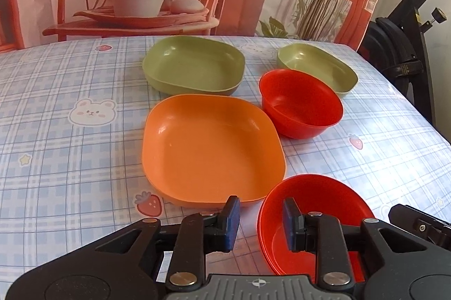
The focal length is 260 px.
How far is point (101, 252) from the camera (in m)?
0.064
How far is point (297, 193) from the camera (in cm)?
23.1
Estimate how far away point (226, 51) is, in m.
0.408
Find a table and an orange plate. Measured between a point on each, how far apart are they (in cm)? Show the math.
Table: pixel (55, 148), depth ≈ 23.0 cm
Orange plate: pixel (212, 148), depth ≈ 29.2 cm
Gap across the image ≈ 18.0 cm
Depth gap = 29.2 - 23.0 = 6.2 cm
Distance = √(gap across the image² + depth gap²) = √(18.0² + 6.2²) = 19.0 cm
